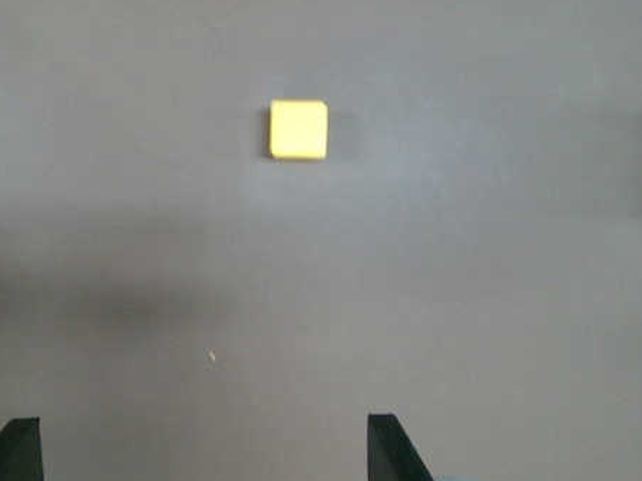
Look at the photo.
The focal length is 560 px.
How far does the yellow block lie from the point of view of this shot? Reply in plain English.
I'd estimate 510 mm.
In order to align with the yellow block, should the arm translate left or right? Reply in plain English.
For the yellow block, it's right.
In the wrist camera, up or down from the end effector centerline, how far is the yellow block? Reply in plain English.
The yellow block is 114 mm up.
